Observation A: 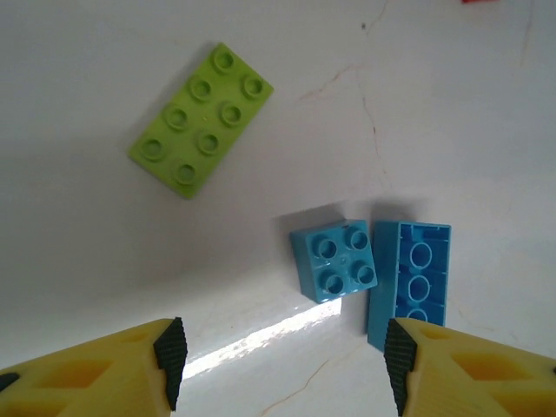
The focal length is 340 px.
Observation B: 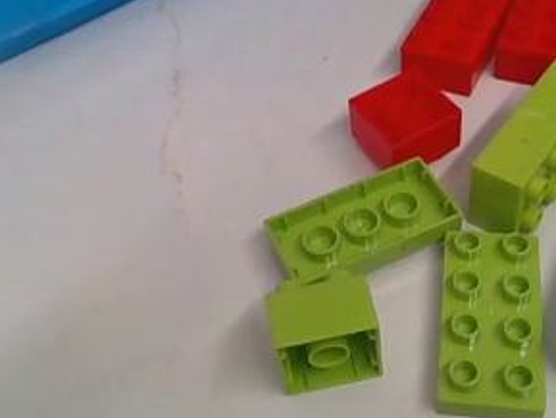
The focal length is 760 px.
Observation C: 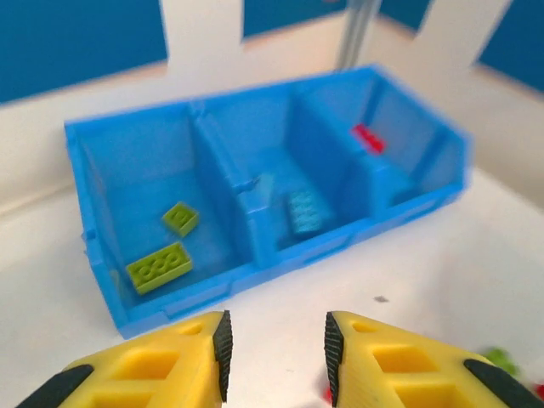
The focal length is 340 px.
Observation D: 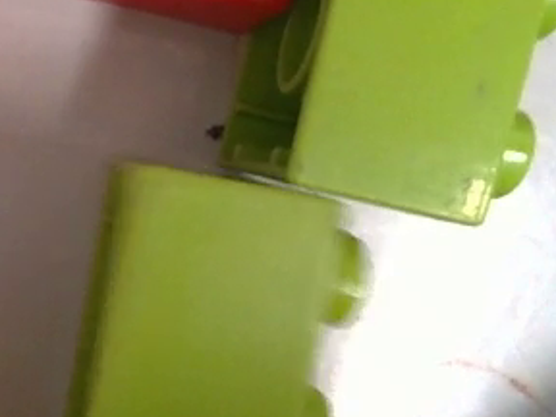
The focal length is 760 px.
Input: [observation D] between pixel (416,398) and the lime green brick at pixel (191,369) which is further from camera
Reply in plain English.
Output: Of pixel (416,398) and the lime green brick at pixel (191,369), the more distant from the viewpoint is pixel (416,398).
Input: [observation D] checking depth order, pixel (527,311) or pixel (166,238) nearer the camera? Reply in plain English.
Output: Of the two, pixel (527,311) and pixel (166,238), the one nearest the camera is pixel (166,238).
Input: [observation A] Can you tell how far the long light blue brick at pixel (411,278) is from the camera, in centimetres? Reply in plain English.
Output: Looking through the camera, the long light blue brick at pixel (411,278) is about 16.2 centimeters away.
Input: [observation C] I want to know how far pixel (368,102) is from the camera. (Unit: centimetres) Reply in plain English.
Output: From where the picture was taken, pixel (368,102) is about 56.4 centimeters away.
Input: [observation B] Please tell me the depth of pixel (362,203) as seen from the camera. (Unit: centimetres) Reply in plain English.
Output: The camera is separated from pixel (362,203) by 27.5 centimeters.
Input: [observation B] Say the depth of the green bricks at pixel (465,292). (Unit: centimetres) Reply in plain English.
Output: The distance from the camera to the green bricks at pixel (465,292) is 24.1 centimeters.
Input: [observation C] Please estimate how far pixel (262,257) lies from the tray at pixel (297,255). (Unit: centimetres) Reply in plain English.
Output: The straight-line distance between pixel (262,257) and the tray at pixel (297,255) is 4.4 centimeters.
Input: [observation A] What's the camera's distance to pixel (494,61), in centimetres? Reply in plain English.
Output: Pixel (494,61) sits 20.9 centimeters from the camera.
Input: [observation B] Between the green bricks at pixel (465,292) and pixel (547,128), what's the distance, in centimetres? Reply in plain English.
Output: The distance of the green bricks at pixel (465,292) from pixel (547,128) is about 6.5 centimeters.
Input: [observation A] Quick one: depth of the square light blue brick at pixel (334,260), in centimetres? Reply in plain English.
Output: The camera is separated from the square light blue brick at pixel (334,260) by 15.3 centimeters.
